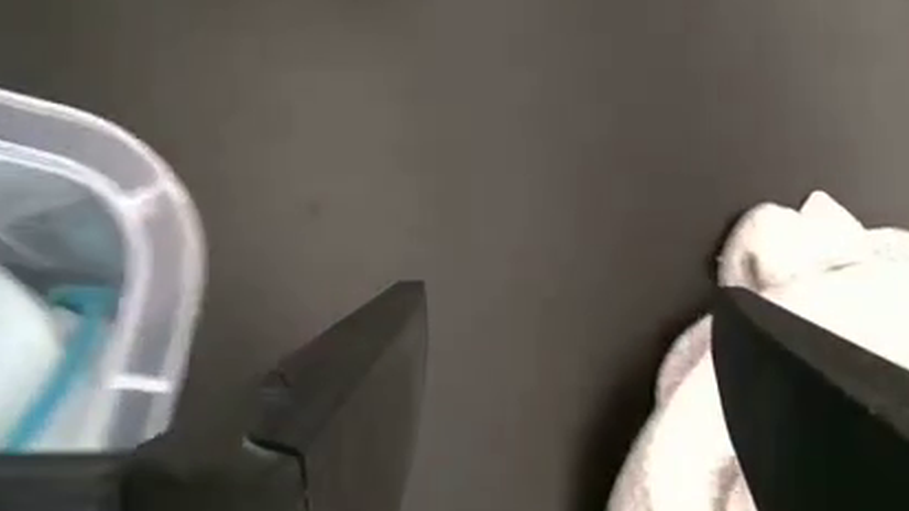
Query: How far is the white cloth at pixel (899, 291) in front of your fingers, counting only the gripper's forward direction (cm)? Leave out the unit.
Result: 20.2
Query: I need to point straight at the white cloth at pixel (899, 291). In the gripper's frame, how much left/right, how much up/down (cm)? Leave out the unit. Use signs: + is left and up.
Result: [-17.4, -10.9]
